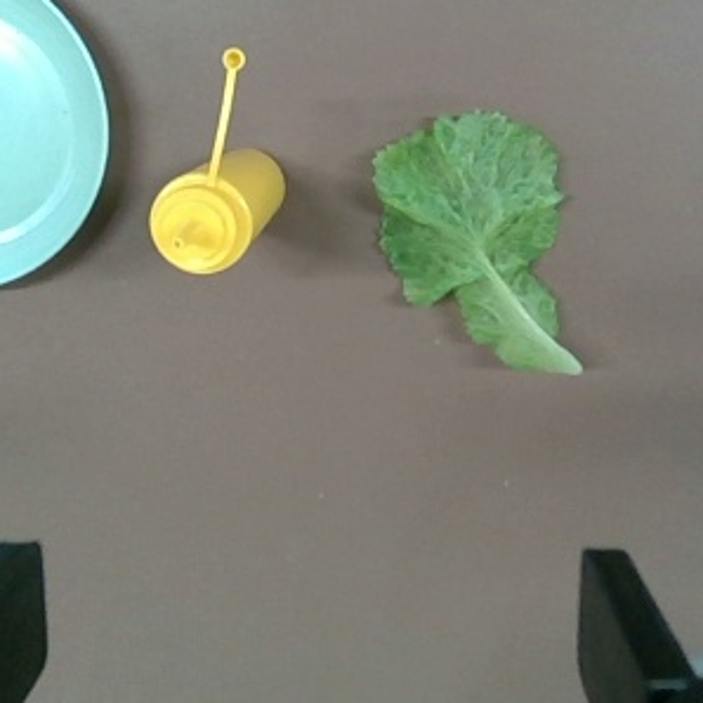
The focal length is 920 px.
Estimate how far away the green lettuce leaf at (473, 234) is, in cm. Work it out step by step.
Actual span ≈ 13.8 cm
Opposite edges: (460, 116), (485, 343)
Apparent span = √((485 − 460)² + (343 − 116)²) = 228 px
Distance = focal length × actual span / apparent span = 920 × 13.8 / 228 = 55.7 cm
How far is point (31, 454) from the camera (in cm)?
59.4
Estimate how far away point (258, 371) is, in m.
0.582
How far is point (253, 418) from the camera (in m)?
0.587
